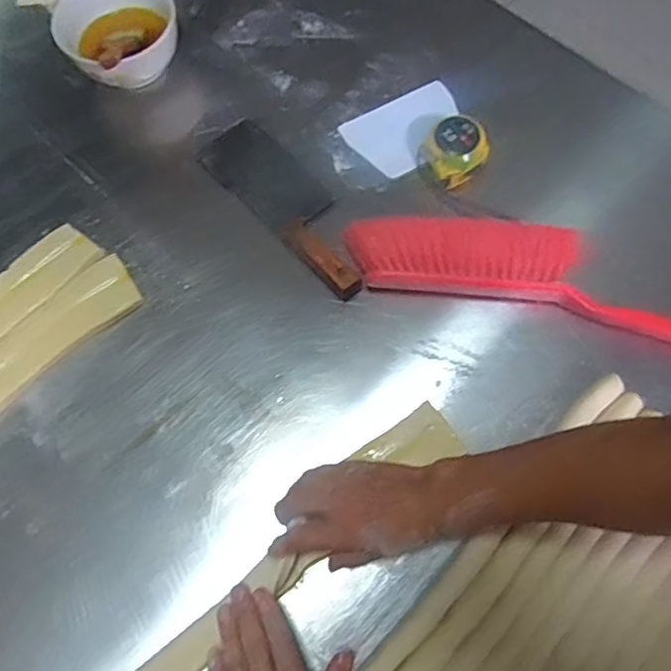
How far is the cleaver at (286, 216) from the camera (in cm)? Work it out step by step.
Edges: (211, 142), (362, 287)
True span: about 25.1 cm
Span in the image = sqrt((362 - 211)^2 + (287 - 142)^2) = 209 px
Focal length: about 580 px
Depth = focal length * true span / span in the image = 580 * 25.1 / 209 = 69.7 cm
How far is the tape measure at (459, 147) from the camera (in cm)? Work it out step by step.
Edges: (481, 124), (432, 175)
True span: about 8.4 cm
Span in the image = sqrt((481 - 432)^2 + (175 - 124)^2) = 71 px
Depth = focal length * true span / span in the image = 580 * 8.4 / 71 = 68.6 cm
